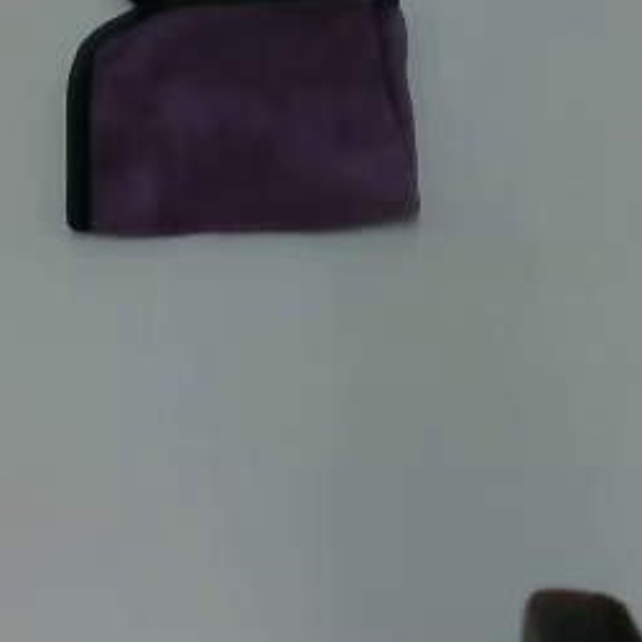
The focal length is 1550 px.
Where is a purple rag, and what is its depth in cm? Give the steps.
Location: (243, 108)
Edges: (70, 89), (406, 89)
Span in pixels = 406 − 70 = 336 px
Actual span ≈ 12.7 cm
Distance = focal length × actual span / span in pixels = 1550 × 12.7 / 336 = 58.6 cm
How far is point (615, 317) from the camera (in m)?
0.540
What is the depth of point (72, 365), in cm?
53.1
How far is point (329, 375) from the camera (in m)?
0.528
